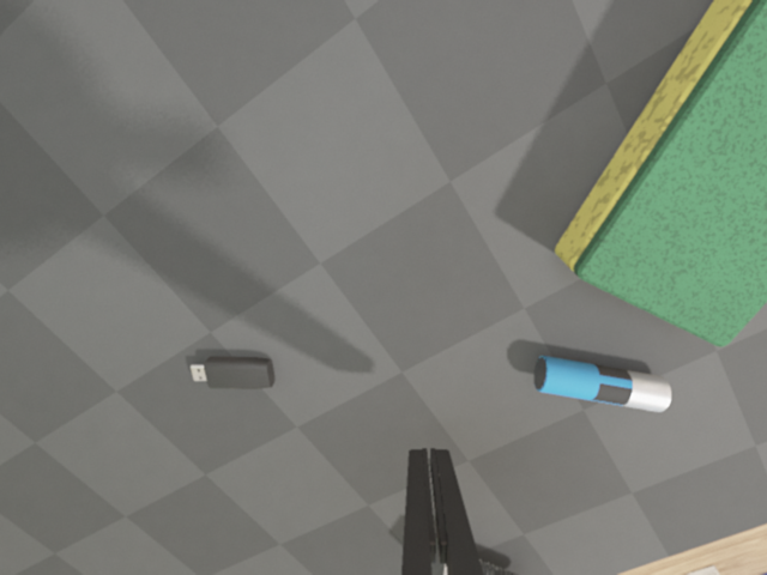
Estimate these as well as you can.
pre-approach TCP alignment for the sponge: 8.6 centimetres right, then 10.2 centimetres up
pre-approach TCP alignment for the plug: 7.8 centimetres left, then 2.0 centimetres up
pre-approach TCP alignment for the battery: 6.8 centimetres right, then 2.1 centimetres up
